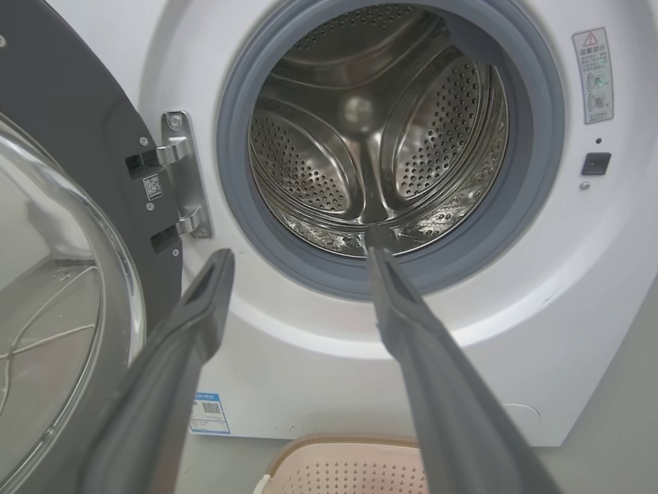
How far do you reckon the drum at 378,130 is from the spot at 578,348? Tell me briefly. About 49.6 centimetres, straight-line.
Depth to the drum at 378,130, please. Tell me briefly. Looks like 69.7 centimetres.
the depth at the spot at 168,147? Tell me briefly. About 31.0 centimetres.
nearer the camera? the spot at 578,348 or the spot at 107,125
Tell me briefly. The spot at 107,125.
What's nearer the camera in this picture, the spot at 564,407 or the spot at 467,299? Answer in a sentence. The spot at 467,299 is closest.
